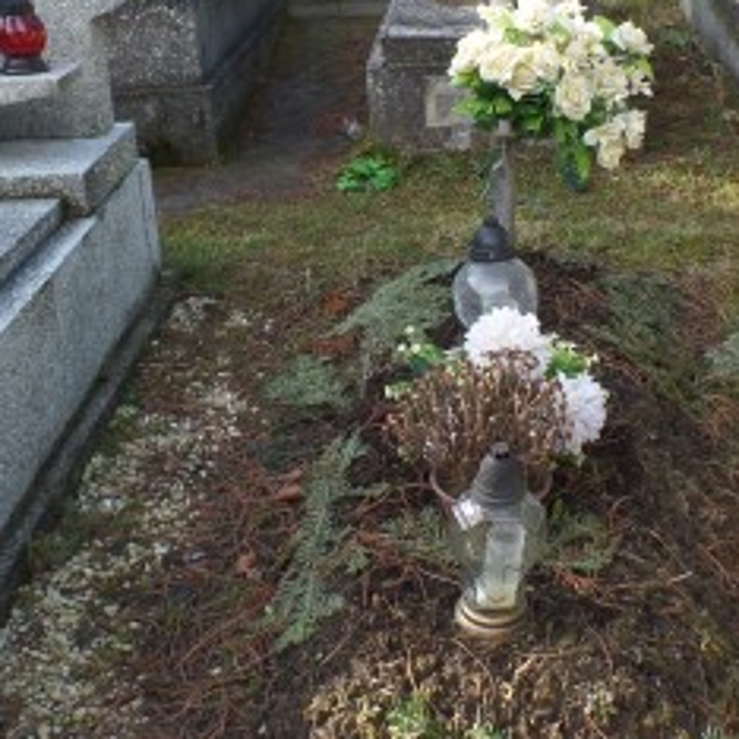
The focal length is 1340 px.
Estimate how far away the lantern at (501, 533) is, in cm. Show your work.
Edges: (493, 446), (501, 643)
Physical size ≈ 30.5 cm
Size in pixels = √((501 − 493)² + (643 − 446)²) = 197 px
Distance from the camera = focal length × physical size / size in pixels = 1340 × 30.5 / 197 = 207.5 cm
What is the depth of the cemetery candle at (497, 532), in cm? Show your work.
Edges: (498, 443), (507, 642)
Physical size ≈ 30.9 cm
Size in pixels = √((507 − 498)² + (642 − 443)²) = 199 px
Distance from the camera = focal length × physical size / size in pixels = 1340 × 30.9 / 199 = 208.1 cm
